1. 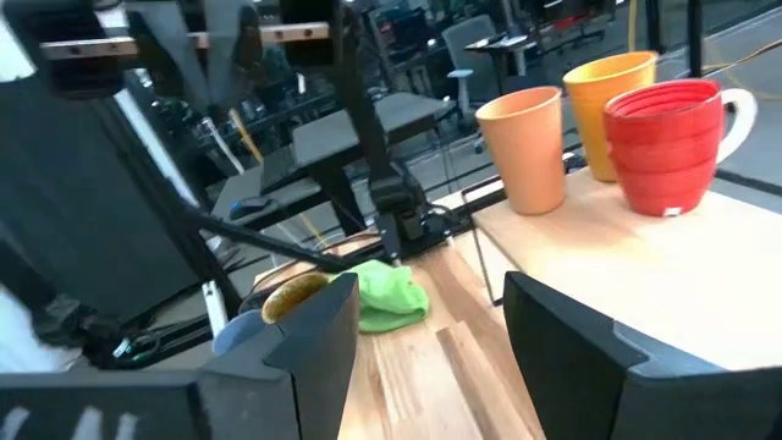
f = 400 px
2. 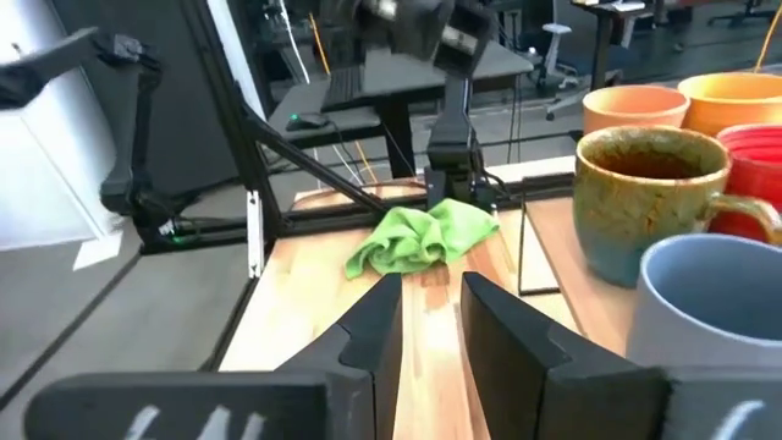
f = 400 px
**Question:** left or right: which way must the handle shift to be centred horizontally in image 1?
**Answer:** Left

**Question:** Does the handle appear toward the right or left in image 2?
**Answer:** Right

